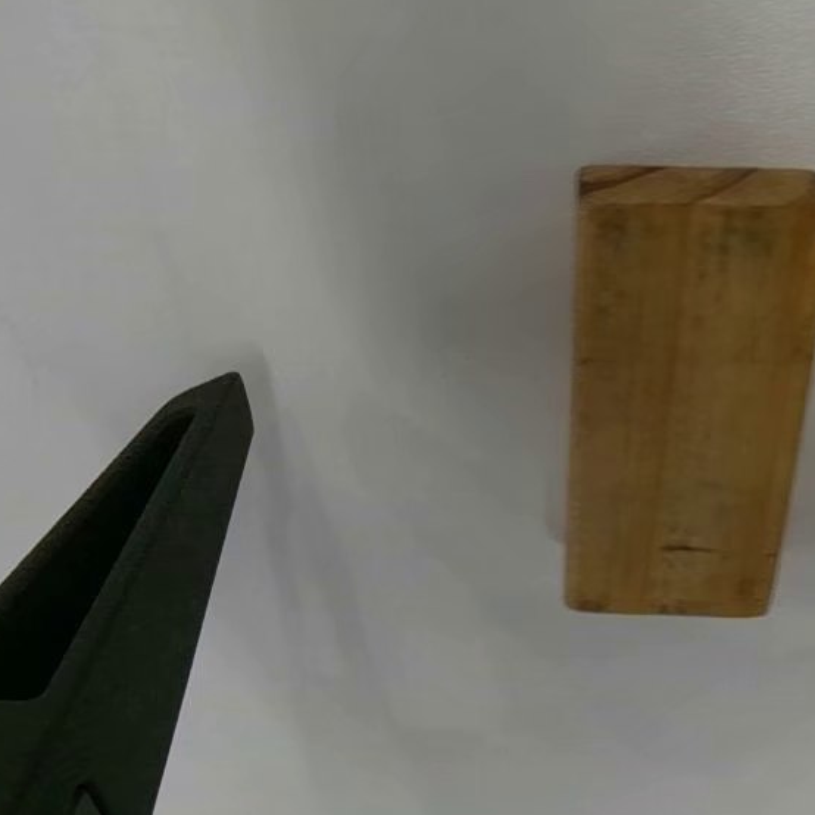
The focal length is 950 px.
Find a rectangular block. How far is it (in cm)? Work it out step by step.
Position in the image: (702, 239)
Edge pixels: (574, 386), (805, 394)
Size in the image = √((805 − 574)² + (394 − 386)²) = 231 px
True size ≈ 3.1 cm
Distance from the camera = focal length × true size ÷ size in the image = 950 × 3.1 ÷ 231 = 12.7 cm
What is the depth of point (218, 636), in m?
0.19
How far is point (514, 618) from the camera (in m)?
0.19
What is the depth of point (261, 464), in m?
0.17
